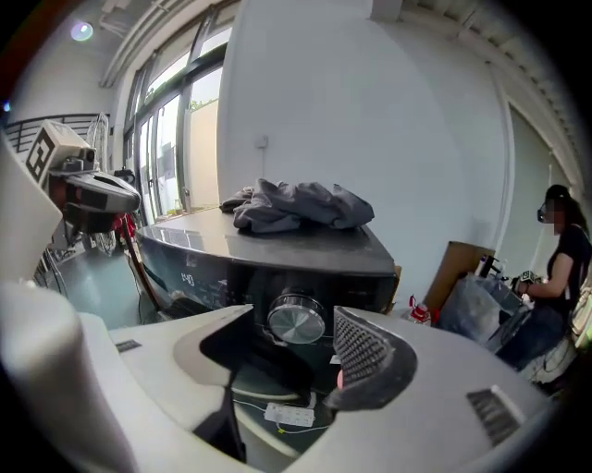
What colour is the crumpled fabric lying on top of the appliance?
The crumpled fabric is grey.
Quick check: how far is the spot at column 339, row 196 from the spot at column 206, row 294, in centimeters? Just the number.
28.3
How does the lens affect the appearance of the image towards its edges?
The wide-angle lens curves straight lines and leaves the corners dark.
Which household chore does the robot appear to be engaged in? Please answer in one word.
Laundry
